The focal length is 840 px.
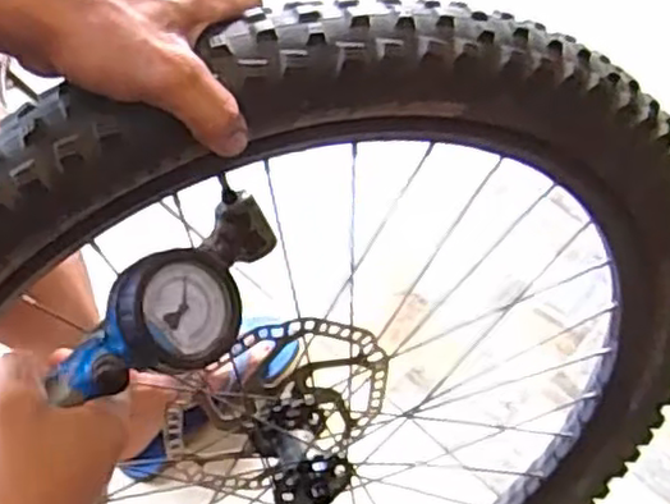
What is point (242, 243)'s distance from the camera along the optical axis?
0.476 m

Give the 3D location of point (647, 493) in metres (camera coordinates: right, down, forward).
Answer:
(0.365, 0.284, 1.001)

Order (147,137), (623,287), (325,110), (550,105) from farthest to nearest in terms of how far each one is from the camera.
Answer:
1. (623,287)
2. (550,105)
3. (325,110)
4. (147,137)

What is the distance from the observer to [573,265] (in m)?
1.186

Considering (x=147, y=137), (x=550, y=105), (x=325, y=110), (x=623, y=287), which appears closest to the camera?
(x=147, y=137)

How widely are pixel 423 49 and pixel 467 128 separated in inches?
2.68

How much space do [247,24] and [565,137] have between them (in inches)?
8.42

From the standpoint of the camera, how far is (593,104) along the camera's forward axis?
1.657ft

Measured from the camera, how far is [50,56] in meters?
0.382

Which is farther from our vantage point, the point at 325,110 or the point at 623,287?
the point at 623,287

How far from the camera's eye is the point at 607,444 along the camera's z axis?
2.506 feet

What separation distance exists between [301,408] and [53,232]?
0.997 ft

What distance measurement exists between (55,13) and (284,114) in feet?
0.403

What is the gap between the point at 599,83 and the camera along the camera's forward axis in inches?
19.80

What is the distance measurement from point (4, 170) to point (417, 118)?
8.76 inches

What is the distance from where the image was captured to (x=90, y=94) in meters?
0.398

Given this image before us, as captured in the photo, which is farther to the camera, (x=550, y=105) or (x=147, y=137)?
(x=550, y=105)

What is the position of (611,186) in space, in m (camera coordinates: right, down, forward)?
(0.182, -0.043, 0.578)

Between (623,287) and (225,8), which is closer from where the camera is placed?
(225,8)

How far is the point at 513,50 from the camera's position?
1.537 feet

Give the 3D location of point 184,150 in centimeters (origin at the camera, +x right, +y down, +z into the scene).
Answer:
(-7.5, -5.0, 41.6)

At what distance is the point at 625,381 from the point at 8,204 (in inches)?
21.32

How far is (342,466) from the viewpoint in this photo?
0.634 m
